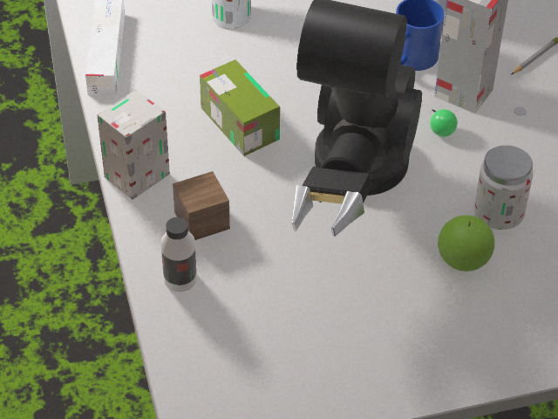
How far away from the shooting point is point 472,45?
2187 mm

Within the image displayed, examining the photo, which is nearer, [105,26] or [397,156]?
[397,156]

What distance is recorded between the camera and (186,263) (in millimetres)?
1994

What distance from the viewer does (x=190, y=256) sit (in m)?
1.991

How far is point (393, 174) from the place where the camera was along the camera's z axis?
2148mm

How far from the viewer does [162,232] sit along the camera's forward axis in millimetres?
2110

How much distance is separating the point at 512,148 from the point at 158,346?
1.910 feet

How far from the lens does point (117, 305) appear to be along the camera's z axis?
2894 millimetres

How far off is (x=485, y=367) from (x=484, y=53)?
1.662 feet

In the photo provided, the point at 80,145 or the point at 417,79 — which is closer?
the point at 417,79

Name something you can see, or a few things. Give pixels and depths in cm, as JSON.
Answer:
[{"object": "mug", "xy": [421, 32], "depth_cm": 228.3}, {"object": "jar", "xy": [504, 187], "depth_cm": 205.0}]

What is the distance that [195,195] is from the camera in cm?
207.5

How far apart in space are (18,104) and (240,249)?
1328 mm

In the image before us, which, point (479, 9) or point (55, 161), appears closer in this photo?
point (479, 9)

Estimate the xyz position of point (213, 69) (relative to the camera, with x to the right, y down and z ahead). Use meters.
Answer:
(-0.102, -0.217, 2.235)

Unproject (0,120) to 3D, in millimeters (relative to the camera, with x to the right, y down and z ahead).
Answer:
(-627, -201, 3236)

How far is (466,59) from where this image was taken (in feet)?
7.261

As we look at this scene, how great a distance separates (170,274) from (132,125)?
0.741 feet
